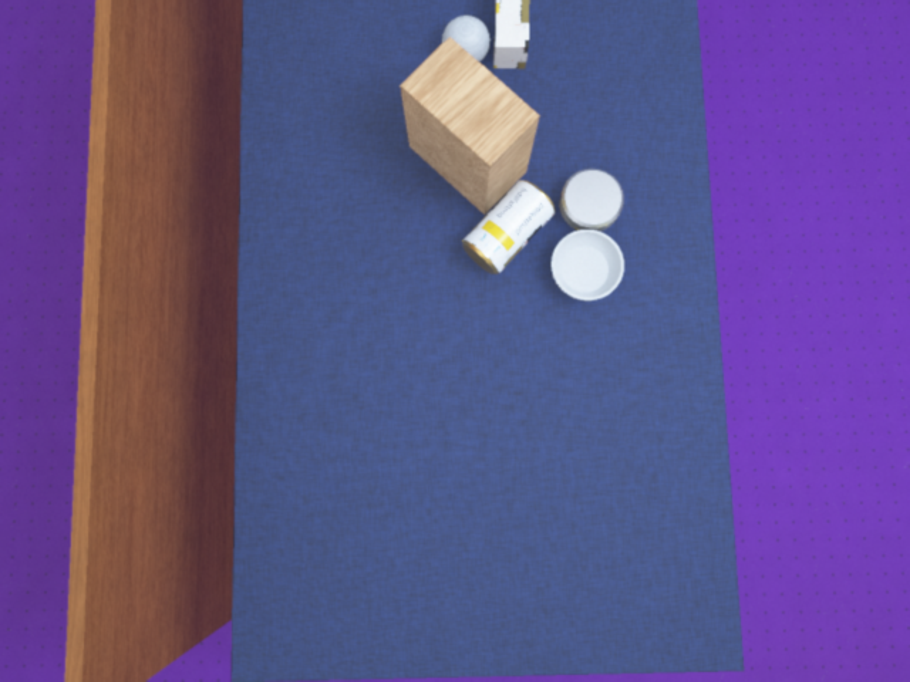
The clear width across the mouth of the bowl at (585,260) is 9.2 centimetres.
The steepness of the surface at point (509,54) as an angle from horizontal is 90°.
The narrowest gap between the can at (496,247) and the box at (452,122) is 0.8 centimetres.
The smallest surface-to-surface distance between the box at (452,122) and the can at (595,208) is 5.9 centimetres.
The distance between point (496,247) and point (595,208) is 15.3 centimetres.
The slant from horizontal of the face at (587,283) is 1°.
